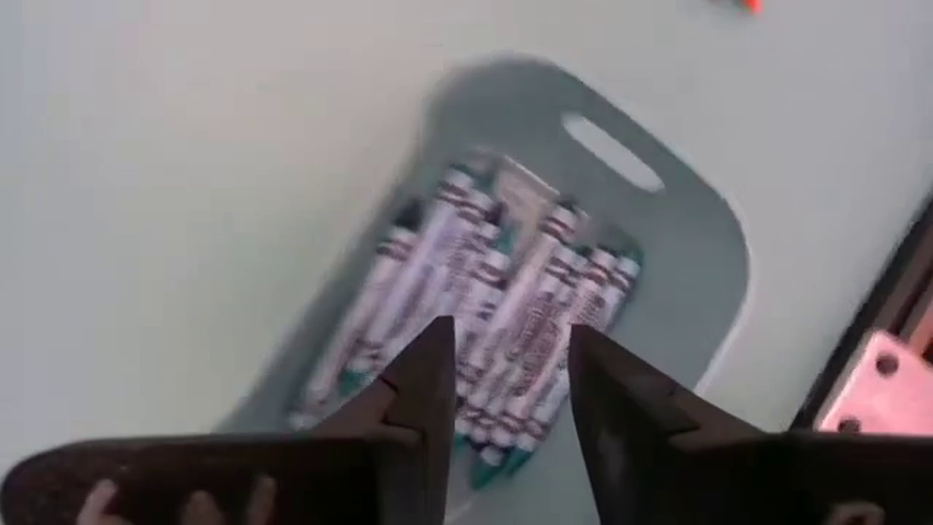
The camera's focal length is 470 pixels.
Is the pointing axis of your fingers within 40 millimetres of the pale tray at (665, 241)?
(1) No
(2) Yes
(1) No
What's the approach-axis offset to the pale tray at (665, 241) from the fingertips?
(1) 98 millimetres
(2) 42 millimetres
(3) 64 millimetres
(3) 64 millimetres
